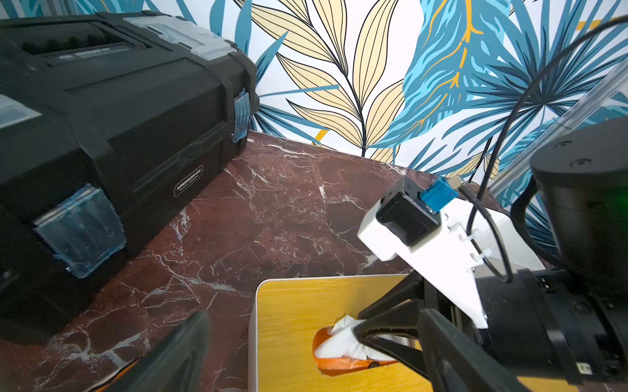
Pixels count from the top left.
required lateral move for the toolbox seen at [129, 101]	left
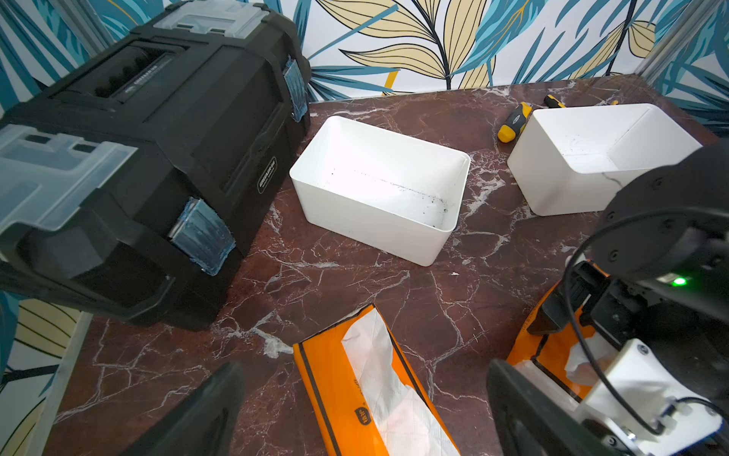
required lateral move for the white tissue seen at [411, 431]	right
